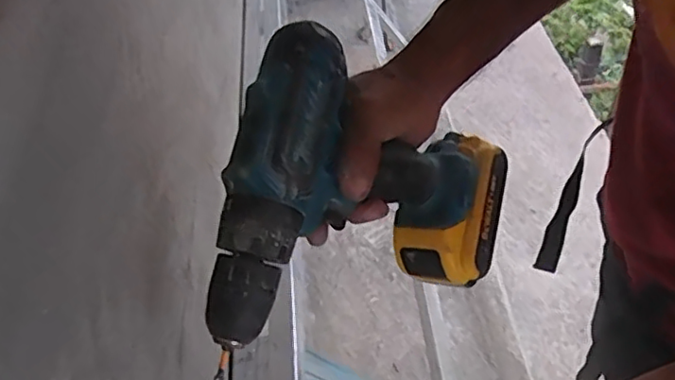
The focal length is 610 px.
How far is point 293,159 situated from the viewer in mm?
348

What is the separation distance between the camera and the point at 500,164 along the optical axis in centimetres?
45.9

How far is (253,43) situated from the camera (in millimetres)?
933

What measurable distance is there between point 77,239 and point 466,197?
0.859ft

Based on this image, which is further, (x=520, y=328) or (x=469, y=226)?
(x=520, y=328)

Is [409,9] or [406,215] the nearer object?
[406,215]

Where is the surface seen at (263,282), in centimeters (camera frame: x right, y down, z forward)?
(-4.2, 5.2, 34.1)

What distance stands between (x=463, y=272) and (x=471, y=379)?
0.858m

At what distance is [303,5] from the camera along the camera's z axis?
215.2 centimetres

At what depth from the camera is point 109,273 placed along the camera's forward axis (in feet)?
1.071

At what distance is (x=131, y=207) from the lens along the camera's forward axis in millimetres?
380

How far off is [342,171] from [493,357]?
1022 mm

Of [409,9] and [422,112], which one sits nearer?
[422,112]

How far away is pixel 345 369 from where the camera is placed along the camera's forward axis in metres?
1.248

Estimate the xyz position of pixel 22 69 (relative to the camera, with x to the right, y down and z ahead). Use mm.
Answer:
(-139, -53, 268)

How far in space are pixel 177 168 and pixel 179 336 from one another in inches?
5.30

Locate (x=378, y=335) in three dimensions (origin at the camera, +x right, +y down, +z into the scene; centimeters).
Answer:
(8.8, 31.1, 130.5)

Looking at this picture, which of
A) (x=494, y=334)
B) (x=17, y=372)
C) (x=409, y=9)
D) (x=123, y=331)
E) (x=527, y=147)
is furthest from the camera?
(x=409, y=9)

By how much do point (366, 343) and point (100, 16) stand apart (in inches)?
40.90

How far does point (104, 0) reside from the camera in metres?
0.374

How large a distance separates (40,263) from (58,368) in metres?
0.046

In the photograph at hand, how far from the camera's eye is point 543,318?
133.9 cm

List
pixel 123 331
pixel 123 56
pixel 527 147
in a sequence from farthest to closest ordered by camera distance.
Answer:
pixel 527 147 → pixel 123 56 → pixel 123 331
